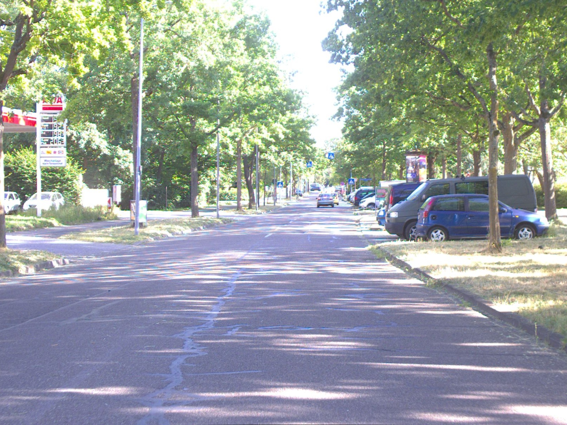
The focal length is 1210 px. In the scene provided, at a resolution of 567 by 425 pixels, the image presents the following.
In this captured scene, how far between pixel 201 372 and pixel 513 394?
8.53ft

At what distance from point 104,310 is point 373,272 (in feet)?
28.0

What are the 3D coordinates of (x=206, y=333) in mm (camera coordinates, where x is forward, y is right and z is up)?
(13200, -840, -1306)

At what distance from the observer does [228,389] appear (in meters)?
9.33

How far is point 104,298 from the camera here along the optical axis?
18.6m

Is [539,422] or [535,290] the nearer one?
[539,422]

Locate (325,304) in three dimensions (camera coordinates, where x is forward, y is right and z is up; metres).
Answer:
(16.79, 0.58, -1.26)

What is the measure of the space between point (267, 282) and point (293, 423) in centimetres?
1290

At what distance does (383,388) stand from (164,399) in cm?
173

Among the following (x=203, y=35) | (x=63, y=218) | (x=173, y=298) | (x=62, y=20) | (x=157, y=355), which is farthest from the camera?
(x=63, y=218)

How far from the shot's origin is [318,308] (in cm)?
1613

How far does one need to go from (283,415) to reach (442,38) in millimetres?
22051

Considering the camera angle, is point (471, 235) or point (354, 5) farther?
point (471, 235)

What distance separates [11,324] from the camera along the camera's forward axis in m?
15.2

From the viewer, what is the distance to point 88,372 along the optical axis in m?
10.3

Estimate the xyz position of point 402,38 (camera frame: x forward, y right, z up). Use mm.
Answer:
(29221, 2863, 4179)

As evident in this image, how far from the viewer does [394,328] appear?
1386 centimetres

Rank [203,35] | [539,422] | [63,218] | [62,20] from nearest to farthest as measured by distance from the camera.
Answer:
1. [539,422]
2. [62,20]
3. [203,35]
4. [63,218]

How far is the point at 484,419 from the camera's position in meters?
8.33

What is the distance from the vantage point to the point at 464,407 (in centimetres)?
873

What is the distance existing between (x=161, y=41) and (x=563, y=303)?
1288 inches

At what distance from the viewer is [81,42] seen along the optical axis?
3013cm

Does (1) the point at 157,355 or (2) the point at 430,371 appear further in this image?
(1) the point at 157,355
